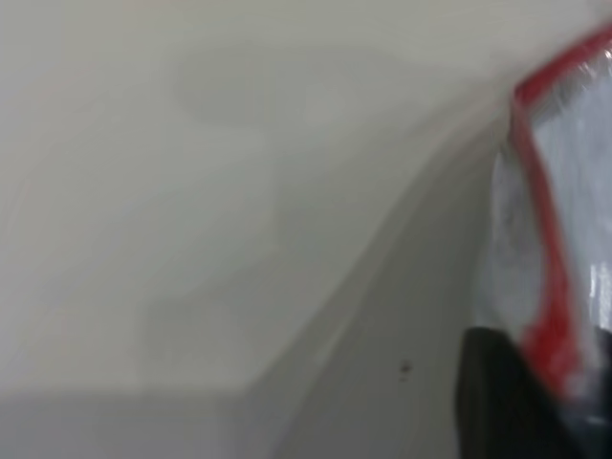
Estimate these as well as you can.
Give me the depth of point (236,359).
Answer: ~19.1 centimeters
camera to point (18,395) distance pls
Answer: ~17.2 centimeters
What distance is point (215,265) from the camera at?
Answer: ~19.8 centimeters
